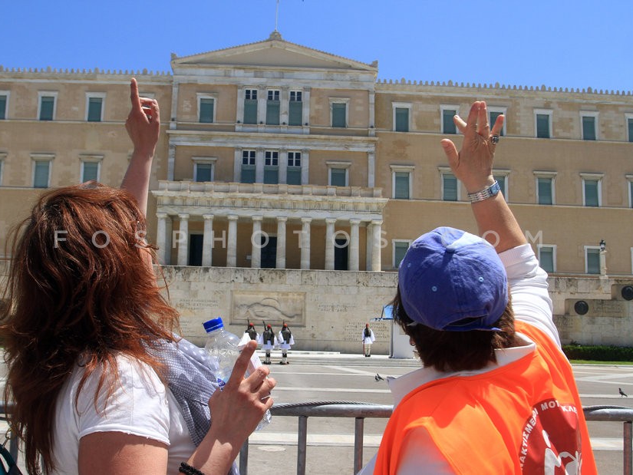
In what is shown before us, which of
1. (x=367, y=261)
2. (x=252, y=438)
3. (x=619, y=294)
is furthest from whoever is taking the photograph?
(x=367, y=261)

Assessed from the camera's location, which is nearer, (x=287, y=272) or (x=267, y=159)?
(x=287, y=272)

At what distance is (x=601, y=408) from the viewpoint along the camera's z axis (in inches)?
124

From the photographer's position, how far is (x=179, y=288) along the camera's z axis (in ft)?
85.7

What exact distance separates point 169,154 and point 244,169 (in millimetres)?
4825

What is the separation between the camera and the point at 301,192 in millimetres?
35490

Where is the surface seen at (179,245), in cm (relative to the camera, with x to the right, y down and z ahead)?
(-797, 49, 3560)

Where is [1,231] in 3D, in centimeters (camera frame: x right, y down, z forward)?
(-1966, -38, 3780)

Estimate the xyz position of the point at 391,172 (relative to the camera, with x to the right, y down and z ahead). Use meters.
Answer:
(4.85, -4.21, 39.78)

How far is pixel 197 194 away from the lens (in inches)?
1384

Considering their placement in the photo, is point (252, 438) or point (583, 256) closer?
point (252, 438)

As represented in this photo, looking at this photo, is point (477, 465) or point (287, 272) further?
point (287, 272)

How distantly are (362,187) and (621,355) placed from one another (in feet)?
56.4

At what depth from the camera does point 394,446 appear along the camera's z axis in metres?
1.41

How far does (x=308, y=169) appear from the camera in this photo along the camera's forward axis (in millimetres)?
38533

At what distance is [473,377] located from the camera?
1.52 m

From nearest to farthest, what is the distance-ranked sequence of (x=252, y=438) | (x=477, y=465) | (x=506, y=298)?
(x=477, y=465)
(x=506, y=298)
(x=252, y=438)

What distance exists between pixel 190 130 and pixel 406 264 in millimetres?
38509

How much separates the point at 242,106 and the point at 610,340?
2478cm

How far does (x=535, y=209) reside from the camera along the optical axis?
39.9m

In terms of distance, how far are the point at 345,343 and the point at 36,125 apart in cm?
2616

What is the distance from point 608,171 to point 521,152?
5973 millimetres

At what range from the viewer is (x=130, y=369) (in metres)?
1.55
